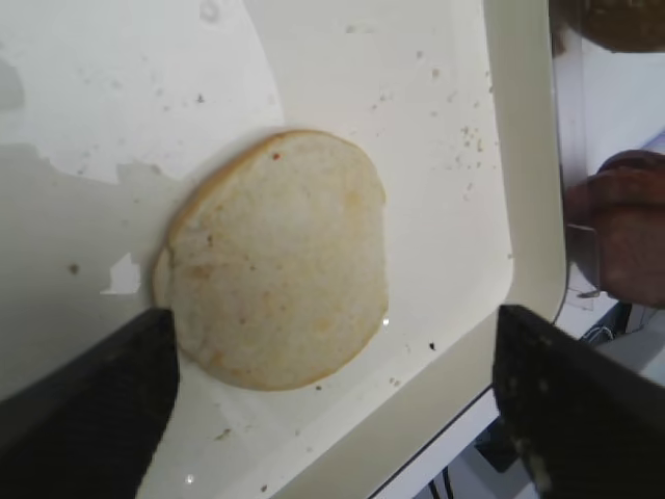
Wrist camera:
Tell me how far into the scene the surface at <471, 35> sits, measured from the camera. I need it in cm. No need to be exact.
21 centimeters

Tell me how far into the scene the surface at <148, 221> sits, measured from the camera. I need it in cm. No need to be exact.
15 centimeters

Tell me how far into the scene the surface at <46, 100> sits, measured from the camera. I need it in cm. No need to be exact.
13 centimeters

